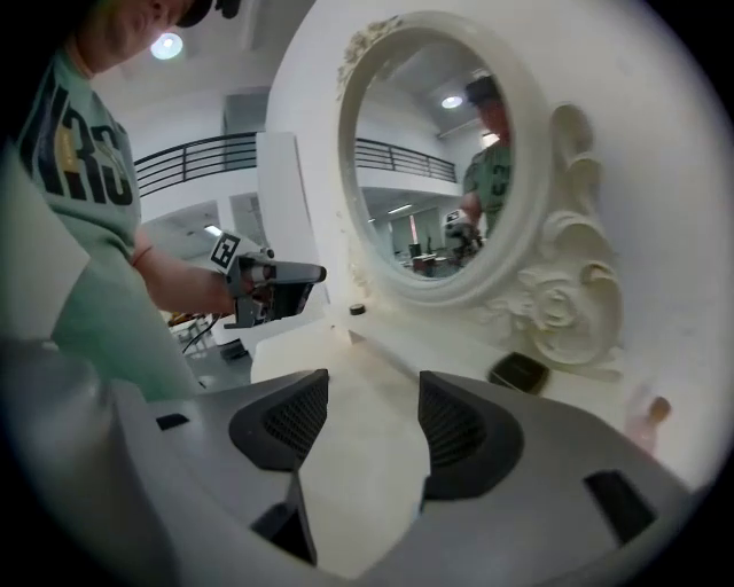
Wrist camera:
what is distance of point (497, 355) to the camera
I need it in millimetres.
Around 230 millimetres.

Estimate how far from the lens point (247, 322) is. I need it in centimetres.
Looks like 23.8 centimetres.

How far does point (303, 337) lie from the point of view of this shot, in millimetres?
It's 621 millimetres away.

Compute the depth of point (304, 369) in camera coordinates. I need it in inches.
Somewhere near 17.3 inches.

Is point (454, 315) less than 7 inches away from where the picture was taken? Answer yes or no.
no

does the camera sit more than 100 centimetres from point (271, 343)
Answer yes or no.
no

